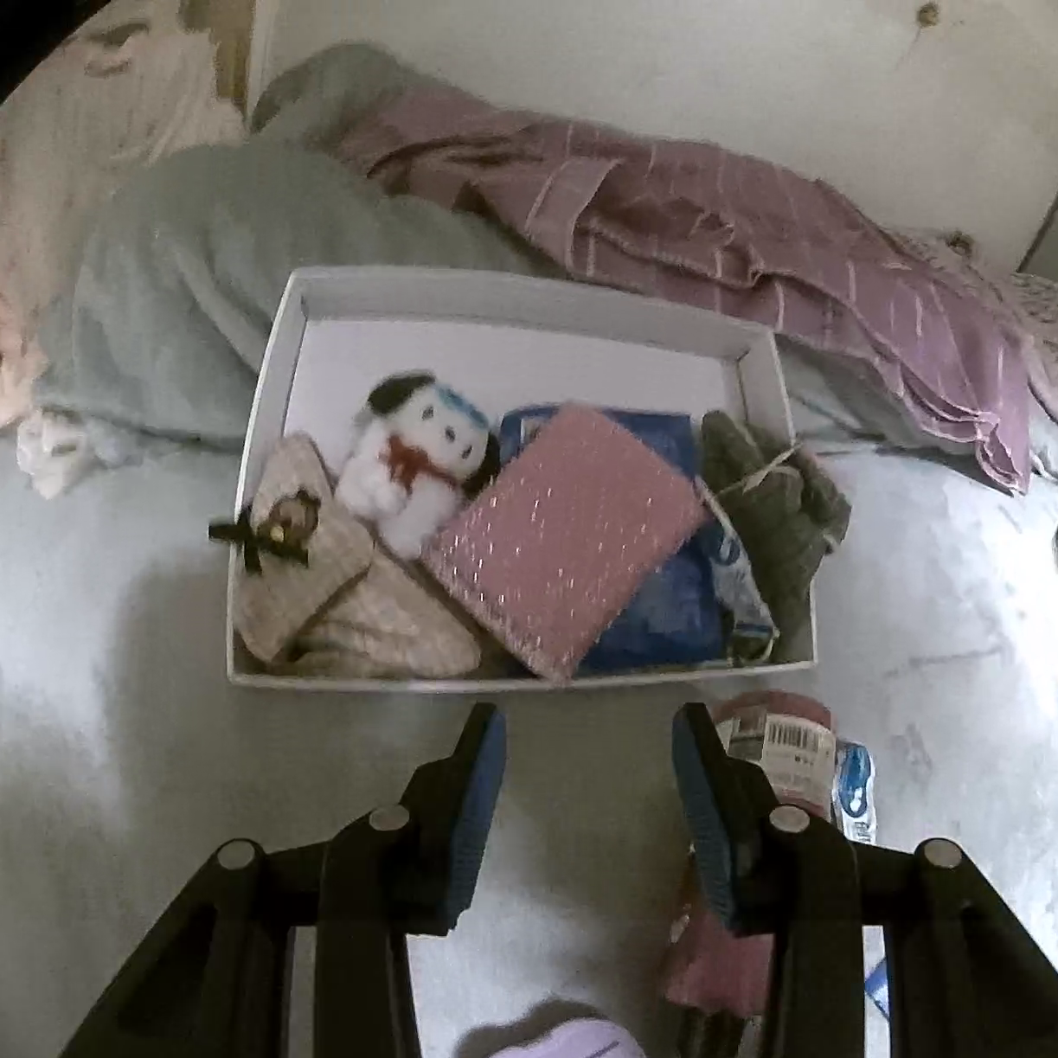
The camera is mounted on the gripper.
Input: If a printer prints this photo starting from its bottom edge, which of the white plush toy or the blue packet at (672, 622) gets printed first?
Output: the blue packet
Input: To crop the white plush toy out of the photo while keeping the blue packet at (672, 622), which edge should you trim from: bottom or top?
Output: top
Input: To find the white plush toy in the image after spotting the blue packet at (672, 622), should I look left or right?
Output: left
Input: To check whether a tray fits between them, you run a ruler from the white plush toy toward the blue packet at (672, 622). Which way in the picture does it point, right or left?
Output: right
